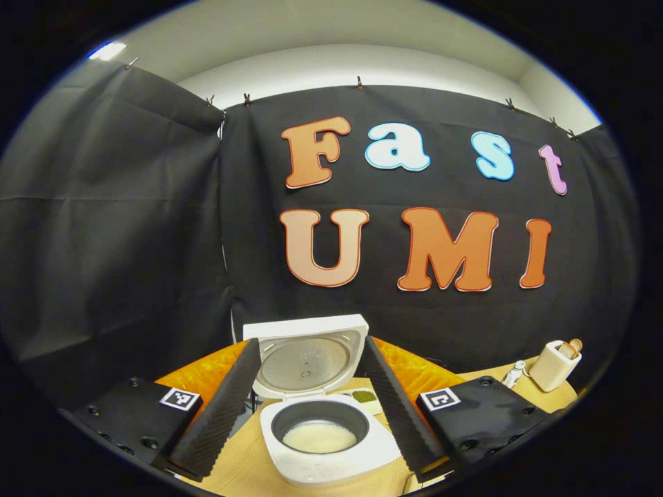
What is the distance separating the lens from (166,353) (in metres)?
0.49

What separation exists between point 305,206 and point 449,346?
0.82 m

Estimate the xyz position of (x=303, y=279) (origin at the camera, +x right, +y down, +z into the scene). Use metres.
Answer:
(-0.105, 0.133, 0.822)

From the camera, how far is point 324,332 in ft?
1.13

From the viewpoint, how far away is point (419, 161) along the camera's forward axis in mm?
706

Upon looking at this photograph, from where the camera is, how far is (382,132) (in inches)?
28.87

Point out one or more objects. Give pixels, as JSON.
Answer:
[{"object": "white rice cooker", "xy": [324, 456]}]

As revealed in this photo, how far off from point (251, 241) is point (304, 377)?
0.66 meters

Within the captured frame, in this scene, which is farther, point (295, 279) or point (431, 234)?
point (295, 279)

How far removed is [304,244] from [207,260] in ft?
1.29

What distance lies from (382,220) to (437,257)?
24.0 centimetres

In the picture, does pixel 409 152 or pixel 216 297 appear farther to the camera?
pixel 216 297

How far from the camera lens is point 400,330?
2.382 ft

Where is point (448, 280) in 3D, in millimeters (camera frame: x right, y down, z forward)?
(410, 125, 686)

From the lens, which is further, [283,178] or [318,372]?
[283,178]

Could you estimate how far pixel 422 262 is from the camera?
27.86 inches

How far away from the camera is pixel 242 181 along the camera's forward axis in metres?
0.87

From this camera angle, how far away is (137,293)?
0.43m
